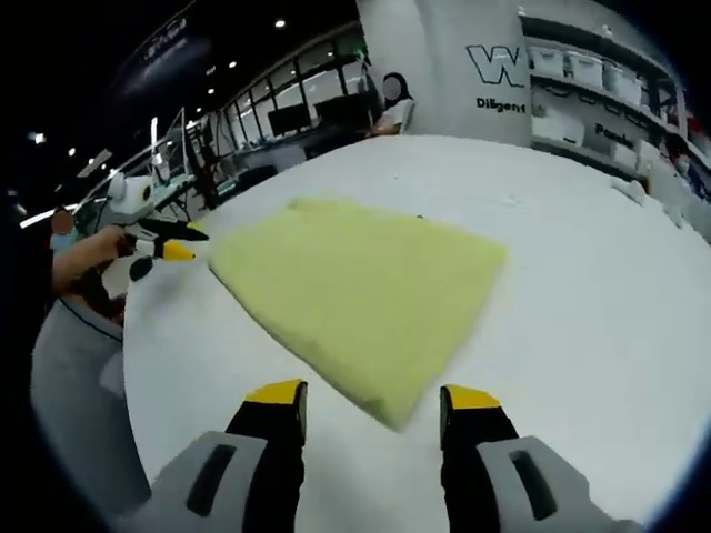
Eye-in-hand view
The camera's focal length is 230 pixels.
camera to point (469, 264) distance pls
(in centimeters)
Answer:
20.9 centimeters
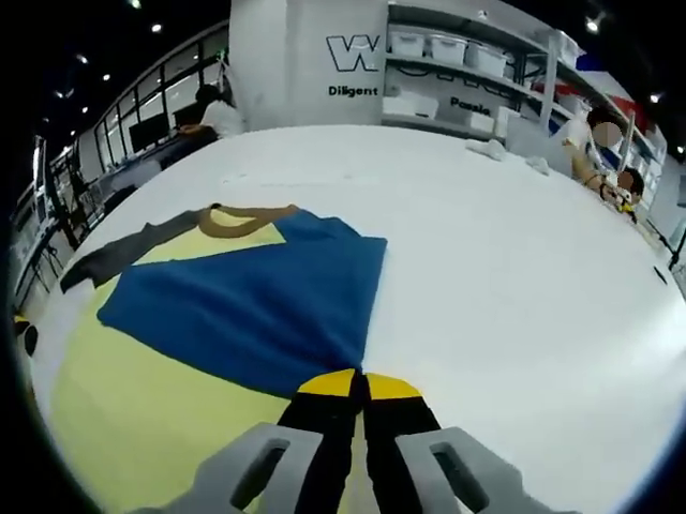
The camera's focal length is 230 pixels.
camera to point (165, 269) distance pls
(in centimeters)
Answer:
16.7 centimeters
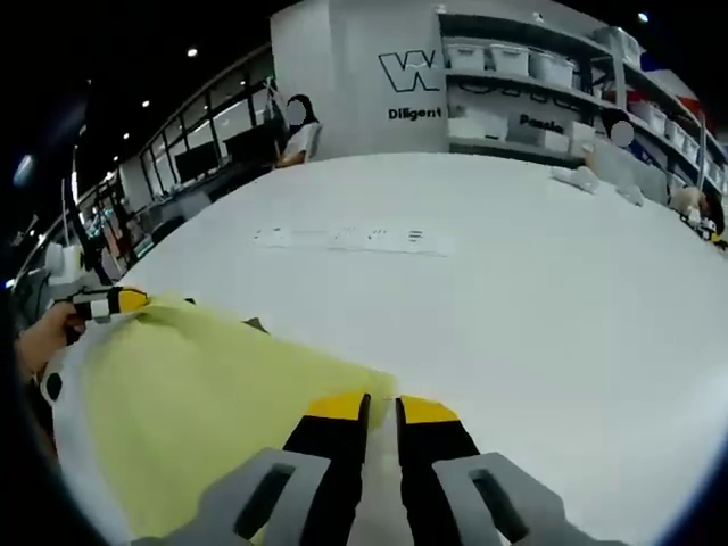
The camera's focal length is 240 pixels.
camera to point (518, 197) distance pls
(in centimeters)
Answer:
33.4 centimeters
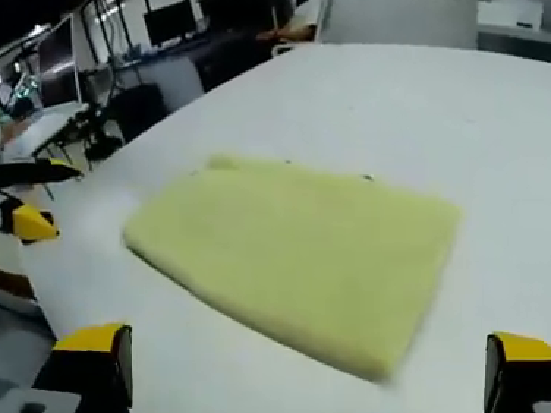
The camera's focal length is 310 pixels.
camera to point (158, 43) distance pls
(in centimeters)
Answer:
245.0 centimeters
